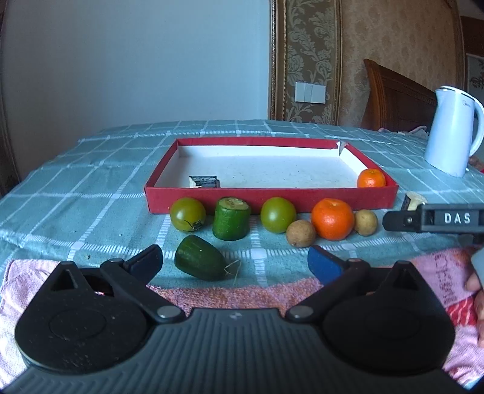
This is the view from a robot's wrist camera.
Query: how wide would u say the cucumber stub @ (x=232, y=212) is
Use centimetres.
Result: about 3.1 centimeters
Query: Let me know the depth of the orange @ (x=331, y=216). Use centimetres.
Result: about 19.1 centimeters
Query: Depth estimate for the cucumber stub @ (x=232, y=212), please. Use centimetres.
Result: about 19.7 centimeters
